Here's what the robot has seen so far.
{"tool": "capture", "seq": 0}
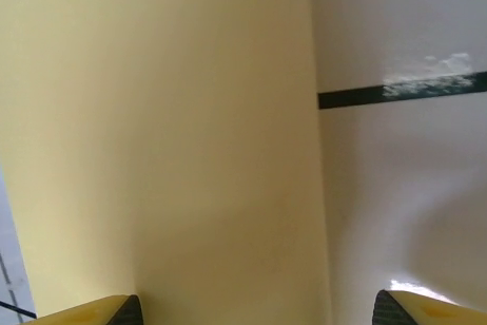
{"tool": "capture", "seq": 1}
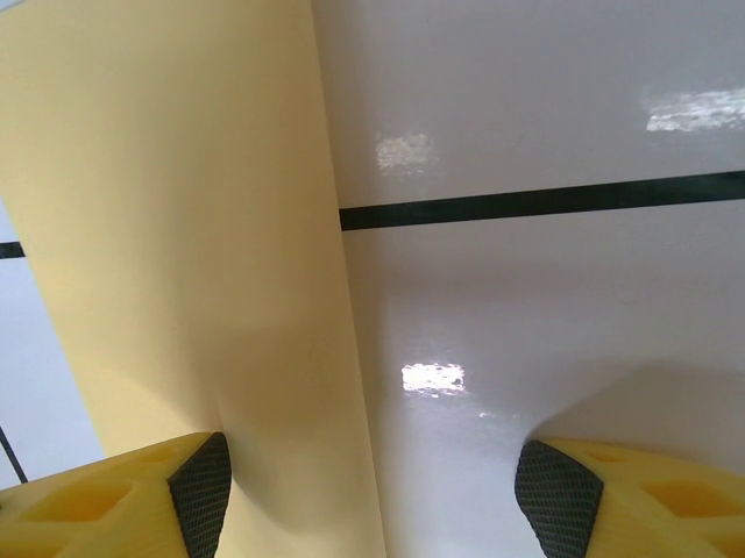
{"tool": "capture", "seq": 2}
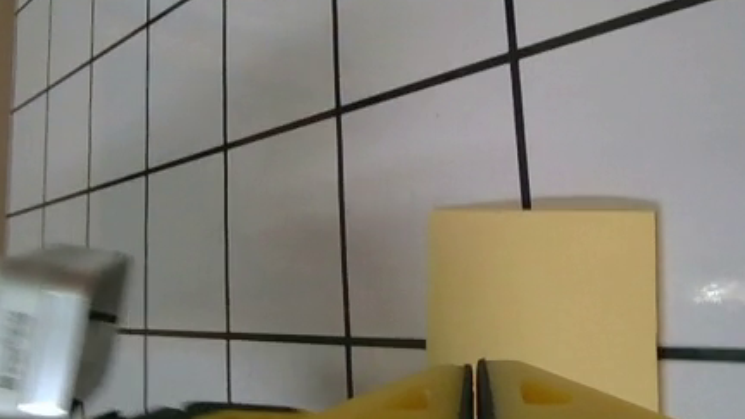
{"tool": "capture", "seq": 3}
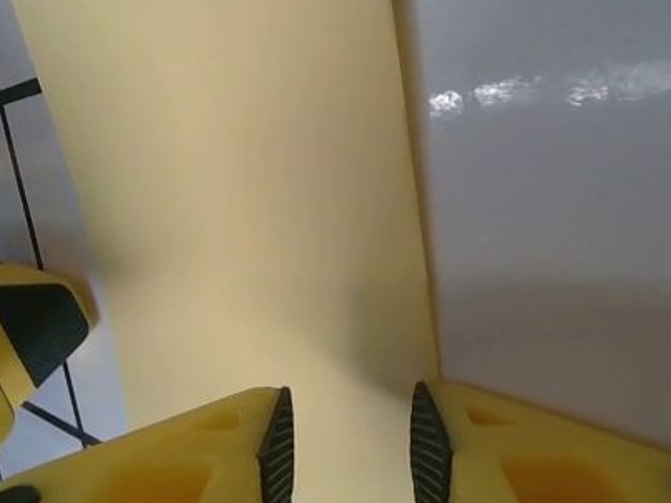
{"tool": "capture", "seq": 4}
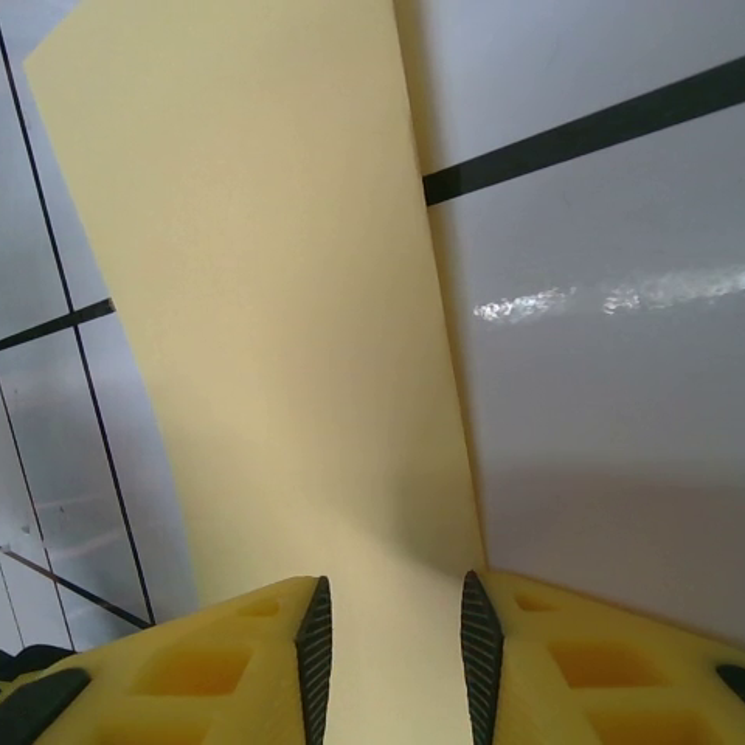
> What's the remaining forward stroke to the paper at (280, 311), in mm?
36 mm
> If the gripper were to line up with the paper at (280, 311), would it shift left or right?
left
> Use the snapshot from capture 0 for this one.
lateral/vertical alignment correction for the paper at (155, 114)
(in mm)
21 mm to the left and 42 mm up
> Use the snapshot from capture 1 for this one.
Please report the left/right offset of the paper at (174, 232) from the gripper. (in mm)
39 mm to the left
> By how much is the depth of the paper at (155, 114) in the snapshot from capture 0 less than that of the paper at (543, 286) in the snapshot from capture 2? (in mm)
138 mm
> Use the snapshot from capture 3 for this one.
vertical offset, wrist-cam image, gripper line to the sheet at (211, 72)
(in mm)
39 mm up
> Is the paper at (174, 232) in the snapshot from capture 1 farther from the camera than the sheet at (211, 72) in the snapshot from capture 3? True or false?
false
